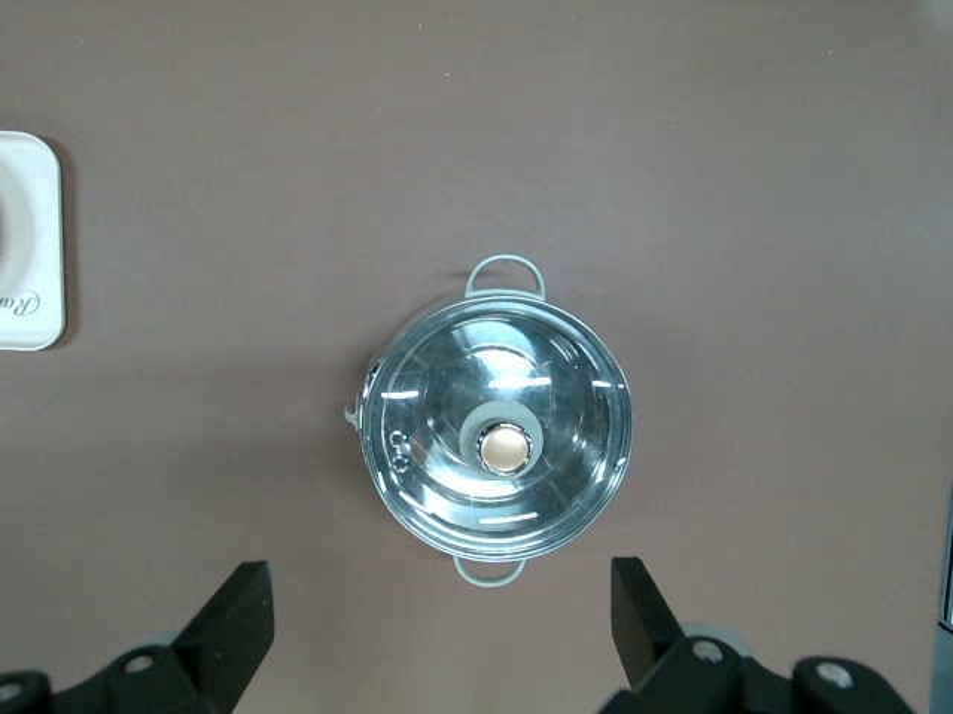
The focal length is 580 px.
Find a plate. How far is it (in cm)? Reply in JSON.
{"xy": [32, 207], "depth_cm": 57.9}
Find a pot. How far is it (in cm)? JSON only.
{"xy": [492, 417], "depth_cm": 47.1}
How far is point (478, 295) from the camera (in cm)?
50.6
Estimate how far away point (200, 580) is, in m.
0.64
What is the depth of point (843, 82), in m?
0.62
